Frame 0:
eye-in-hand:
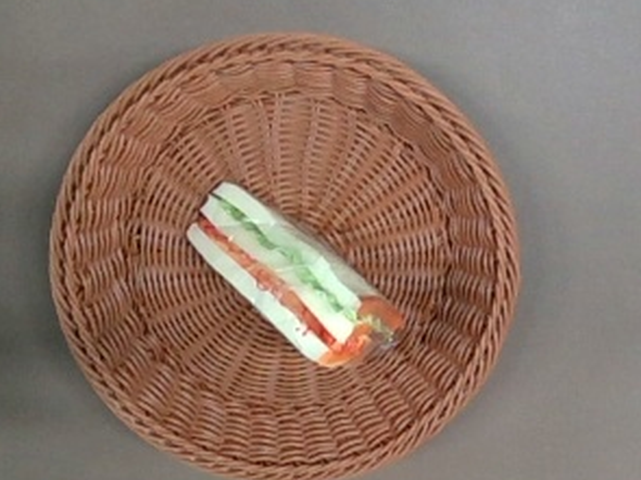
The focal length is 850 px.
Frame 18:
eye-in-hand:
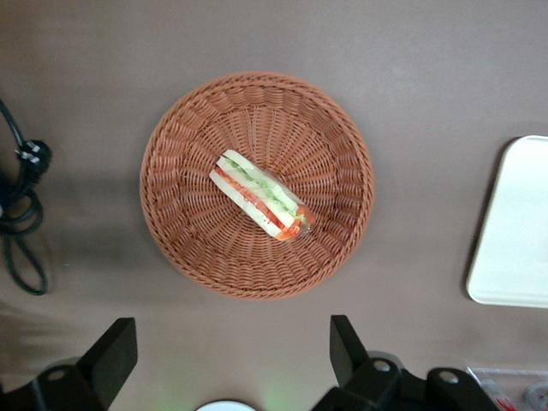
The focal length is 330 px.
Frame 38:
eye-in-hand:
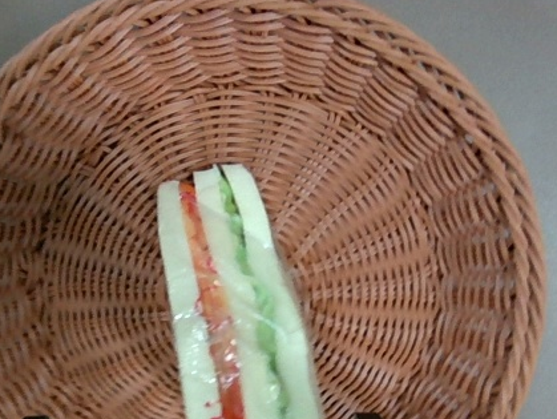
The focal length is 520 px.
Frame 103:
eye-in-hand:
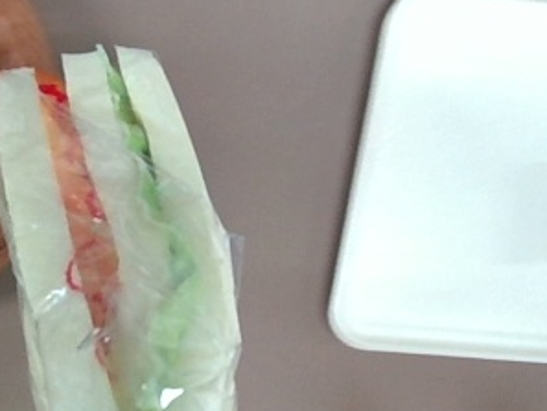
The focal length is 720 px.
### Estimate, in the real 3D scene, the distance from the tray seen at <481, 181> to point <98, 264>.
15.6 inches

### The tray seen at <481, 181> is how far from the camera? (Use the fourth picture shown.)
19.9 inches

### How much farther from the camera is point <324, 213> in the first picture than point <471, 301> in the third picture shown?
11.9 inches

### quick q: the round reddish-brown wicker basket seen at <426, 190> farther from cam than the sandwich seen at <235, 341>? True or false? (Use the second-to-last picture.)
true

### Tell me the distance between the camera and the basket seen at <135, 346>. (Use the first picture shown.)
22.4 inches

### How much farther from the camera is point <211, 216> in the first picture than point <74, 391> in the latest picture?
15.8 inches

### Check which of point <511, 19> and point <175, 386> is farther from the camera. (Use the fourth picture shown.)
point <511, 19>

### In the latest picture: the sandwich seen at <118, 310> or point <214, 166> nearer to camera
the sandwich seen at <118, 310>

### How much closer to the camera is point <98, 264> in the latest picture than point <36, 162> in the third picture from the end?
10.7 inches

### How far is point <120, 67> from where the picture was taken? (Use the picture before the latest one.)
9.6 inches

